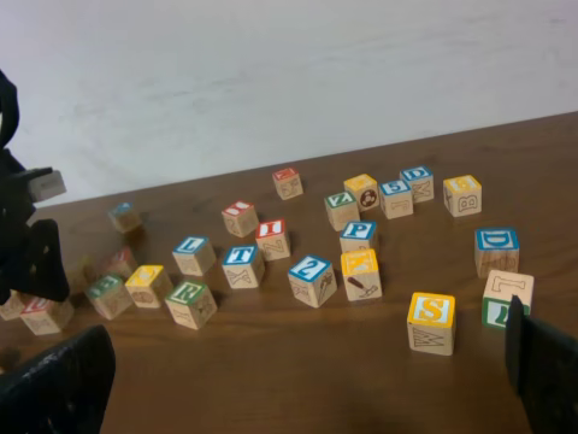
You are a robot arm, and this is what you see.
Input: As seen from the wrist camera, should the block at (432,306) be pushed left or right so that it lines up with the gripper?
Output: left
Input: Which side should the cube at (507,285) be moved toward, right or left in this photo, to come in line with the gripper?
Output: left
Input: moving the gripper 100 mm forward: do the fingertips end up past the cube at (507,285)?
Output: nope
